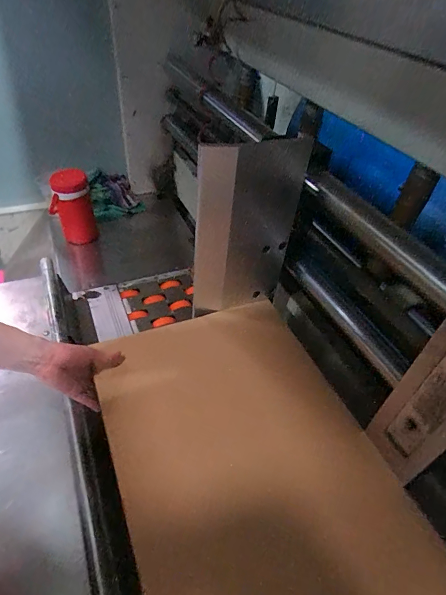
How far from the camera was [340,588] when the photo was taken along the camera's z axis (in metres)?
0.530

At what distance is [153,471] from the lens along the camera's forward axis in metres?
0.648

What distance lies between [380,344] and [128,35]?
1333 millimetres

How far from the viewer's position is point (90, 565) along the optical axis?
558mm

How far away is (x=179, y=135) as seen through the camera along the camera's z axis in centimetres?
143.9

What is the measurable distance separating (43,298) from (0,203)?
0.762m

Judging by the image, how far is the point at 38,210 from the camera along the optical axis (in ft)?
4.793

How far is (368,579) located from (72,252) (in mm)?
1360

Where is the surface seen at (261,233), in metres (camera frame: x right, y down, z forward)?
(0.093, -0.157, 0.905)

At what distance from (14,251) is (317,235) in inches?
51.86

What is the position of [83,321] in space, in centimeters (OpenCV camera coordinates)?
(-41.1, 6.9, 109.7)

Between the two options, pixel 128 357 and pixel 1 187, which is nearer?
pixel 128 357

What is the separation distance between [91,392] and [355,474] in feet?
1.609

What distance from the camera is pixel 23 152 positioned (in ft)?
4.512

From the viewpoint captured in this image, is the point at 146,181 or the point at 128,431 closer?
the point at 128,431

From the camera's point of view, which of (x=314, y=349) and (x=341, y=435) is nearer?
(x=341, y=435)

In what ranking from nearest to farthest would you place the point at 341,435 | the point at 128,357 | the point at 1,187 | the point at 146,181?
the point at 341,435 → the point at 128,357 → the point at 1,187 → the point at 146,181

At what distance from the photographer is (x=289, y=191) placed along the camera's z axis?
2.689 feet

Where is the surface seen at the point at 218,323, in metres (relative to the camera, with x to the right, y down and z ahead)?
(-0.011, 0.057, 0.817)

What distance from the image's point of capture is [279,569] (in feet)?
1.815

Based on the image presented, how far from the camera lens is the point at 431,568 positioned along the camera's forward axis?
1.744 ft

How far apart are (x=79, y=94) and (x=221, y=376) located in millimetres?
1417

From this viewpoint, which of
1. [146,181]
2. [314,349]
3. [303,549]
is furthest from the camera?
[146,181]
